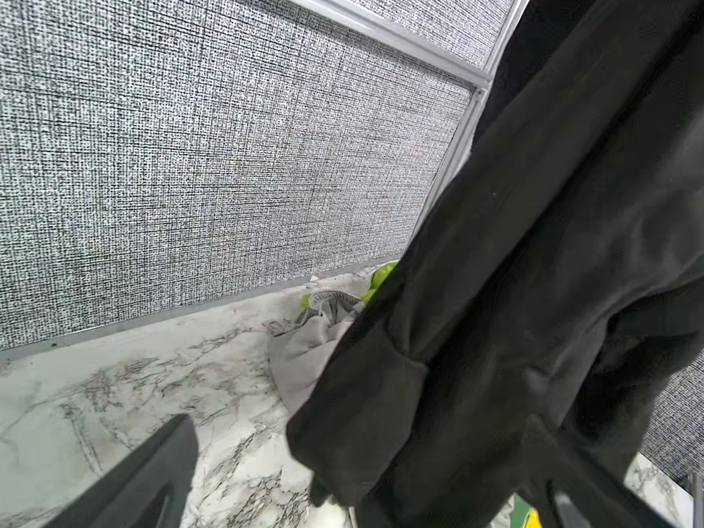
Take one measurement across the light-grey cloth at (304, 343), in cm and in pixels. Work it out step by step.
True span ≈ 17.9 cm
Endpoints: (277, 388), (337, 290)
Span in pixels = √((337 - 277)² + (388 - 290)²) = 115 px
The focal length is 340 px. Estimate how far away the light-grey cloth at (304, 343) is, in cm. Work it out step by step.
Depth = focal length · true span / span in pixels = 340 · 17.9 / 115 = 52.9 cm
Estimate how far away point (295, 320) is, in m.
0.58
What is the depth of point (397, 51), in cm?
63.0
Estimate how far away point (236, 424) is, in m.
0.44
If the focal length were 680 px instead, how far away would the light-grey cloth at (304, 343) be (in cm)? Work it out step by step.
Depth = focal length · true span / span in pixels = 680 · 17.9 / 115 = 105.8 cm
